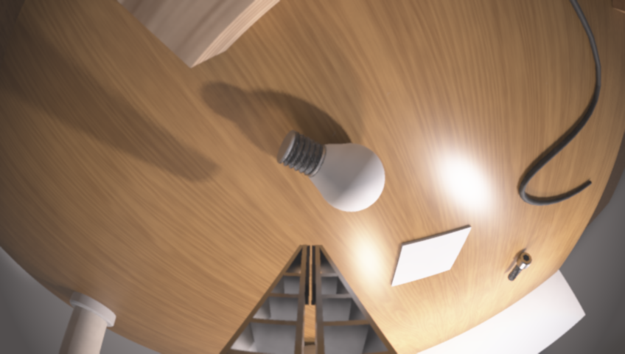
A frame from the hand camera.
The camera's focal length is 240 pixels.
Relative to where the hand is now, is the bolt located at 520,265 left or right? right
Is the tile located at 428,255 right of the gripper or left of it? right
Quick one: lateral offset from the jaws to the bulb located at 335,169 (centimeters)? 1.1 to the right
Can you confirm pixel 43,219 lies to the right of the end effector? No
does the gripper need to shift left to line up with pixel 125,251 Yes
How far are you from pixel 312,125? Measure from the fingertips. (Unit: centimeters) 6.8
